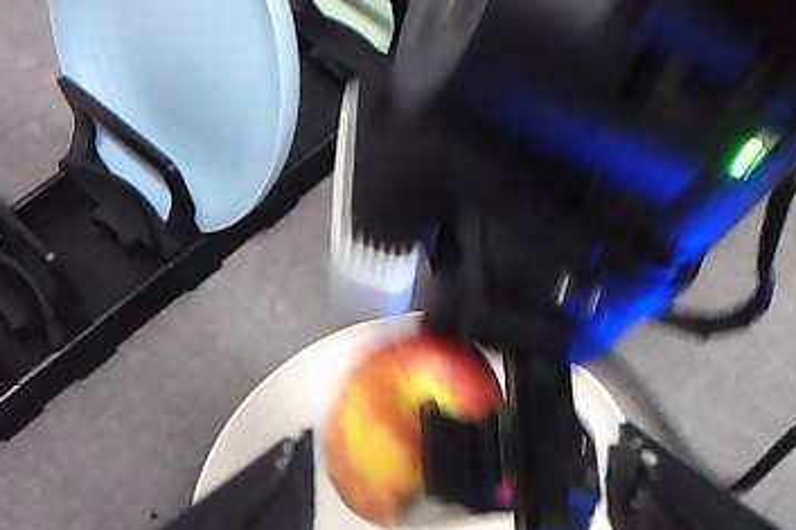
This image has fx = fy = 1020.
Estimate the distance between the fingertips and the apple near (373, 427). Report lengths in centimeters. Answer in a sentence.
Right now, the apple near (373, 427) is 14.5 centimeters from the gripper tips.
